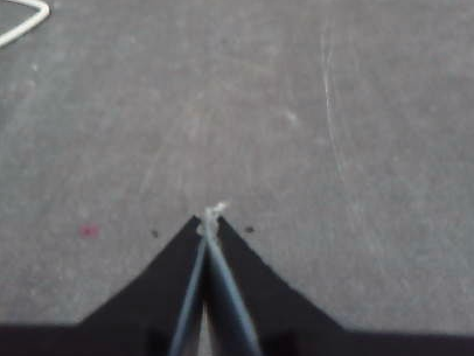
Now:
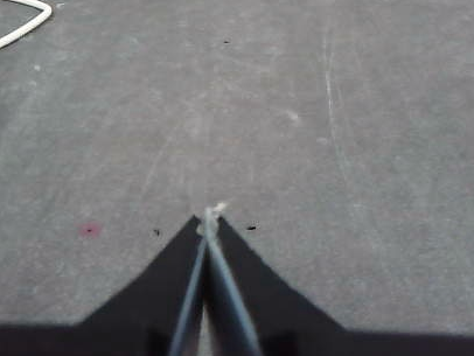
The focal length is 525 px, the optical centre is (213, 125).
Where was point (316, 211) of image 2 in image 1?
[315, 212]
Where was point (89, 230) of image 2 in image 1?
[87, 232]
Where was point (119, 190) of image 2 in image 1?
[117, 191]
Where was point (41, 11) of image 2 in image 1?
[38, 10]
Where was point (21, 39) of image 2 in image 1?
[19, 39]
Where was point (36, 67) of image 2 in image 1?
[34, 67]
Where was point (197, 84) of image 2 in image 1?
[196, 84]
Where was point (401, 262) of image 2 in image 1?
[398, 263]
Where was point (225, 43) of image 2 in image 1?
[224, 43]
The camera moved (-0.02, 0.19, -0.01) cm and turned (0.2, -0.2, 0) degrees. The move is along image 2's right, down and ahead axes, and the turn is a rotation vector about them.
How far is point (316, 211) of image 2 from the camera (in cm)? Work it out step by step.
Match in image 1: (315, 212)
Lens distortion: small
Corrected for the turn = (315, 212) rotated by (-0.2, 0.2, 0) degrees = (317, 214)
Parallax in y = 214 - 211 = 3 px, too small to triangulate
Depth ~ 30.5 cm
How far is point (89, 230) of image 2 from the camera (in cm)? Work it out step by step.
Match in image 1: (87, 232)
Lens distortion: small
Corrected for the turn = (87, 232) rotated by (-0.2, 0.2, 0) degrees = (89, 234)
Parallax in y = 234 - 230 = 4 px, too small to triangulate
Depth ~ 28.8 cm
